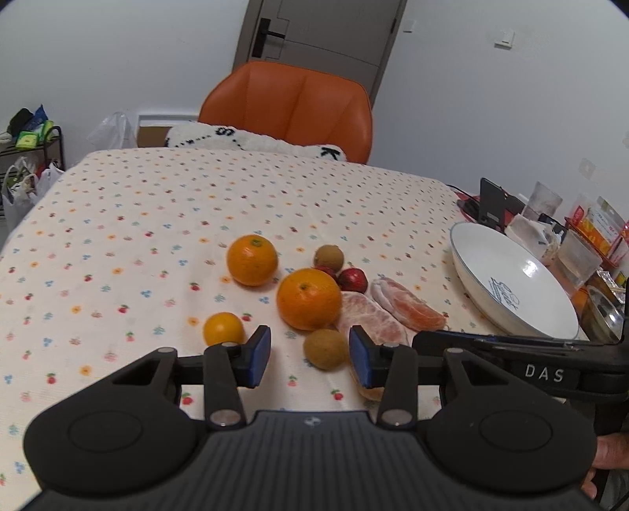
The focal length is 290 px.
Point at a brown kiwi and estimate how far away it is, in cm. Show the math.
Position in the image: (325, 348)
Opposite edges: (324, 328), (327, 371)
Apparent span = √((327 - 324)² + (371 - 328)²) = 43 px
Real span ≈ 2.7 cm
Distance = focal length × real span / apparent span = 290 × 2.7 / 43 = 18.2 cm
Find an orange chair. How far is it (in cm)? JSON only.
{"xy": [291, 106], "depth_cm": 73.8}
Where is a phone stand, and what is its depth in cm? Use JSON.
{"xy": [491, 201], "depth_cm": 46.3}
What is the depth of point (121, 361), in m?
0.139
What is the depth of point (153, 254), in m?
0.216
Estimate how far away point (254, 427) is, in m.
0.056
